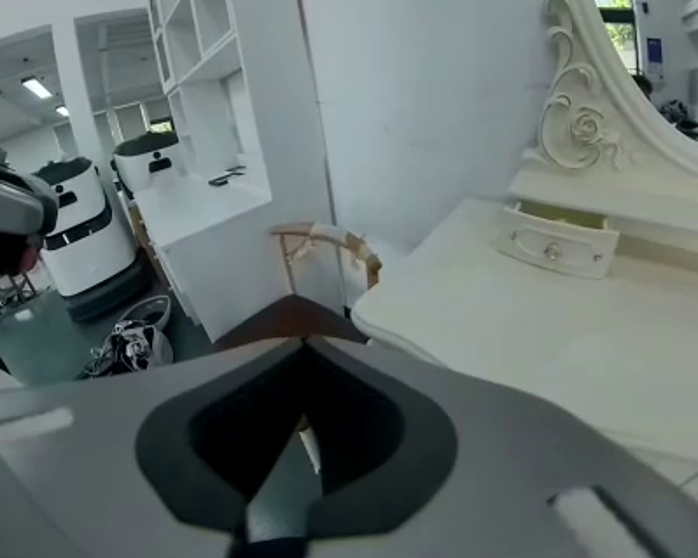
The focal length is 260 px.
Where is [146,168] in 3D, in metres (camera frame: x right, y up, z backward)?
(-1.619, 0.822, -1.607)

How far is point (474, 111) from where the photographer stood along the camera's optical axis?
0.528m

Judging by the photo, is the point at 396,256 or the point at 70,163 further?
the point at 70,163

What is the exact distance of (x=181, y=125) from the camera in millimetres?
1253

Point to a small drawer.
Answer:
[557, 242]

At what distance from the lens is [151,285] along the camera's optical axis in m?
1.932

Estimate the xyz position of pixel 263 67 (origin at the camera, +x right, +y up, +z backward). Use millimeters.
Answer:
(-250, 642, -614)

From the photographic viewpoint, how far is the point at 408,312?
0.388 meters

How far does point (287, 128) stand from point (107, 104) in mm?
4163

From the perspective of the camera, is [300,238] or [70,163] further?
[70,163]

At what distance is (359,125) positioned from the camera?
2.504ft

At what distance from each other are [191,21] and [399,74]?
1.182 m

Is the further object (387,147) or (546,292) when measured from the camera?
(387,147)

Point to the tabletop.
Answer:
(623, 334)

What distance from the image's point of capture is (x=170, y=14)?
0.685 metres

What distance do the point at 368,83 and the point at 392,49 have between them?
12.9cm

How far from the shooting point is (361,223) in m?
1.003

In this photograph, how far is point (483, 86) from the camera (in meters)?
0.481

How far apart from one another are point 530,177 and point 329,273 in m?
0.850
